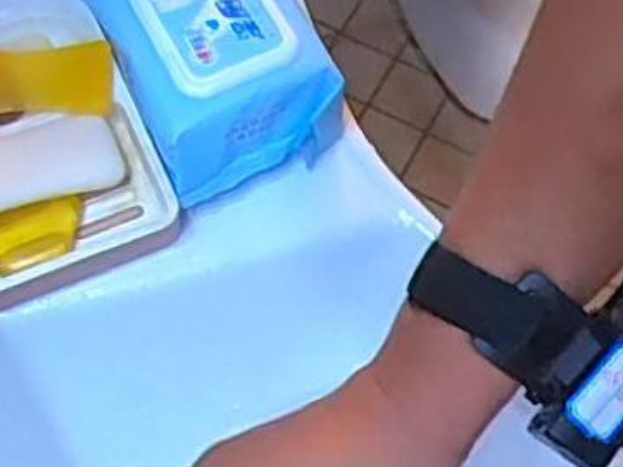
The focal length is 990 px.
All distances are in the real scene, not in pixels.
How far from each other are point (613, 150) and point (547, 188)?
25mm

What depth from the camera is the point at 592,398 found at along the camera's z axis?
0.381 m

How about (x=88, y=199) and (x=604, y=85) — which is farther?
(x=88, y=199)

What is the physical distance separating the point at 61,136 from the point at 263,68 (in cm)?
12.7

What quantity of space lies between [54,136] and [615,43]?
348mm

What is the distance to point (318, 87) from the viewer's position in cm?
56.6

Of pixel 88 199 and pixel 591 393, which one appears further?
pixel 88 199

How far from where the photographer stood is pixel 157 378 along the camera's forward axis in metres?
0.614

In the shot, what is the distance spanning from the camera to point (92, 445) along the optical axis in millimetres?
610

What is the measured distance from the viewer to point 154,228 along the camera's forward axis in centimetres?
56.0

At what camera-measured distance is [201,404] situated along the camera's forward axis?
2.078ft

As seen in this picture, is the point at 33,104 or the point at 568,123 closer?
the point at 568,123

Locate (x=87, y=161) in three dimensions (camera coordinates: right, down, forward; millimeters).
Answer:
(-129, -42, 567)

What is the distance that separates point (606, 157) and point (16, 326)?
1.176 feet

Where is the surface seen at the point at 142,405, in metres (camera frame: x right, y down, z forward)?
(-0.106, 0.108, 0.617)

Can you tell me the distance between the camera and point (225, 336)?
2.026 feet

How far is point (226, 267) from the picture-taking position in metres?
0.591

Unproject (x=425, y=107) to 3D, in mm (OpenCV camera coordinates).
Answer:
(185, -205, 1624)

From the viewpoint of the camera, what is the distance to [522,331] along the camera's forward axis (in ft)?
1.152

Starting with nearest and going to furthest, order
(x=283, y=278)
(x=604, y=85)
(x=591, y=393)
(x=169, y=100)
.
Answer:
(x=604, y=85) < (x=591, y=393) < (x=169, y=100) < (x=283, y=278)

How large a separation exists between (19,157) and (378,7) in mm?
1195

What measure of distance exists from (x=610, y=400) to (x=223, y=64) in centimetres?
28.0

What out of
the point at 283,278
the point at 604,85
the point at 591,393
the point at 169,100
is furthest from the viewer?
the point at 283,278
